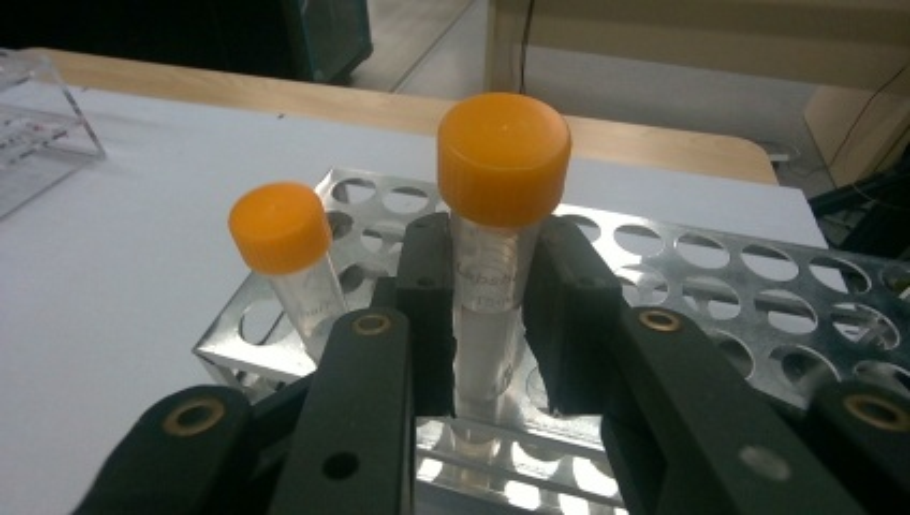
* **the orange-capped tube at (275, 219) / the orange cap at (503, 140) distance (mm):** 59
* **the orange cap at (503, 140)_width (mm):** 18
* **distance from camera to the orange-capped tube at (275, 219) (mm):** 101
